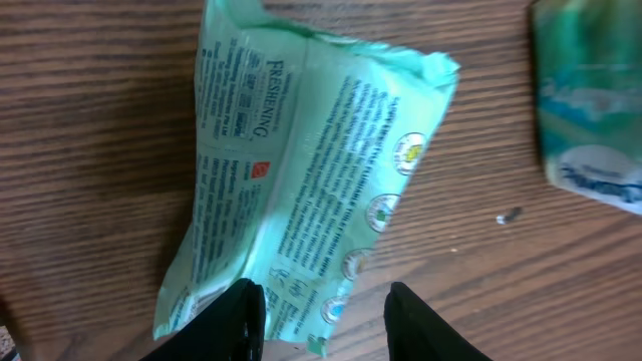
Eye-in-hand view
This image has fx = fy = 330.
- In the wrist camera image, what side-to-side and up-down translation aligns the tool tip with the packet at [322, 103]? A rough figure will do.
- Approximately 0.00 m right and 0.05 m up.
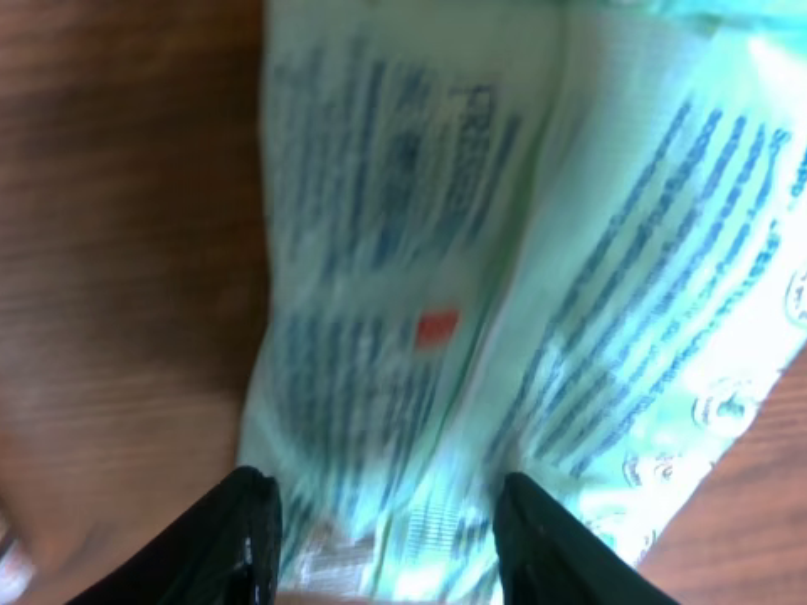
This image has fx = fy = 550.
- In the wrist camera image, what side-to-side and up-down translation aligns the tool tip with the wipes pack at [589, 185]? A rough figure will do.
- Approximately 0.03 m right and 0.05 m up.
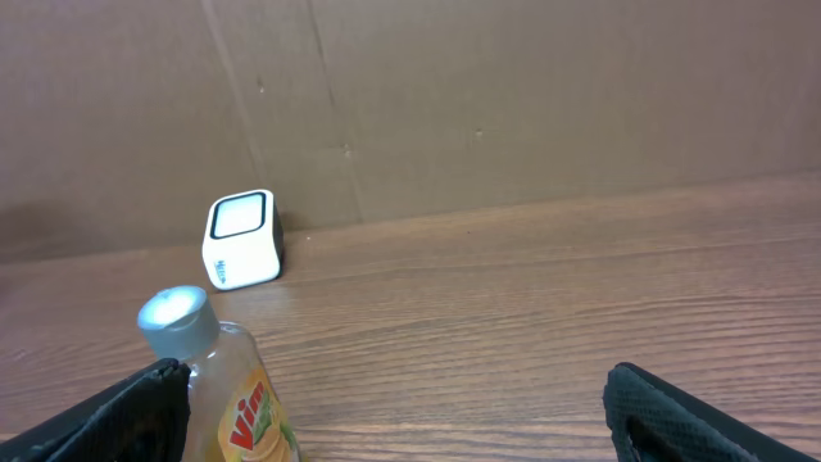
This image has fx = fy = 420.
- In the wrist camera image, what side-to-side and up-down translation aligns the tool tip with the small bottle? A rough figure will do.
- Approximately 0.09 m left and 0.11 m down.
